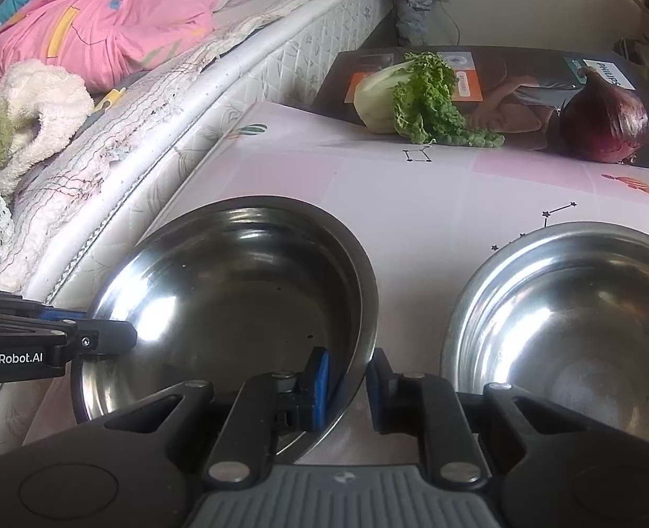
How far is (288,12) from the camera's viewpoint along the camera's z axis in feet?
2.134

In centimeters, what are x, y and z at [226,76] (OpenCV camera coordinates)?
(-14.7, -27.6, 52.6)

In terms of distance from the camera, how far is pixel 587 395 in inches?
6.45

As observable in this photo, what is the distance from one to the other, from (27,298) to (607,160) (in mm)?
584

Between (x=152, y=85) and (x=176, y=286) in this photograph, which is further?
(x=152, y=85)

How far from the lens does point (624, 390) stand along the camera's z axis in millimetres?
157

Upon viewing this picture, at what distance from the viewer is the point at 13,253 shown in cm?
29.4

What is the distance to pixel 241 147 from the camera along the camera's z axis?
0.395 m

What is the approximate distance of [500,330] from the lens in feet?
0.571

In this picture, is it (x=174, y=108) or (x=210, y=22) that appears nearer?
(x=174, y=108)

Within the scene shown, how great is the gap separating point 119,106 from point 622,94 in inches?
23.87

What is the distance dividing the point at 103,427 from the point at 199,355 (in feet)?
0.429

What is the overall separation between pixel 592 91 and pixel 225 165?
1.252ft

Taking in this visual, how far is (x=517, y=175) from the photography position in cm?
28.2

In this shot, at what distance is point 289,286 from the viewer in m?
0.196

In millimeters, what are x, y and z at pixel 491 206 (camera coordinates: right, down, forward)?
(120, -42, 265)

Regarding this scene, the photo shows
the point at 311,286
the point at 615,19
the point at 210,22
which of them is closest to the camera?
the point at 311,286

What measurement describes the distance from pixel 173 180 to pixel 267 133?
167 millimetres

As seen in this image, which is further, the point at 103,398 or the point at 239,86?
the point at 239,86

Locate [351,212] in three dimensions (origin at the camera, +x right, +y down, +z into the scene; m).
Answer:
(0.020, -0.038, 0.292)

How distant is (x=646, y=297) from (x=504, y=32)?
5.247 feet

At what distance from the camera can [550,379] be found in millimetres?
174

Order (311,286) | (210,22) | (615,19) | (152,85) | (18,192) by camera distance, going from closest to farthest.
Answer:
(311,286) → (18,192) → (152,85) → (210,22) → (615,19)
